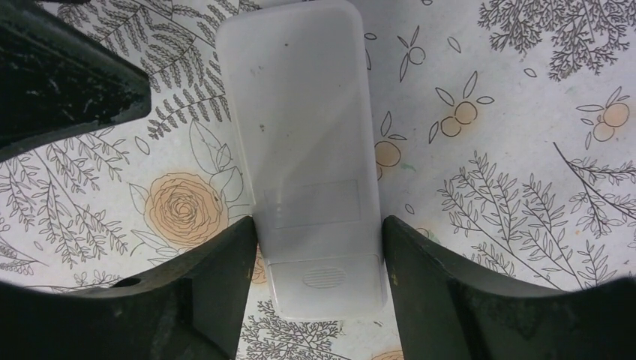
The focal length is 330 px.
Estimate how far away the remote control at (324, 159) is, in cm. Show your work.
Physical size ≈ 5.1 cm
Edges: (246, 169), (374, 153)
Size in pixels = √((374 − 246)² + (169 − 153)²) = 129 px
Depth = focal length × physical size / size in pixels = 330 × 5.1 / 129 = 13.0 cm
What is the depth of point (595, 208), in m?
0.14
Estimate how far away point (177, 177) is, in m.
0.15
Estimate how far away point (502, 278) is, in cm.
7.8
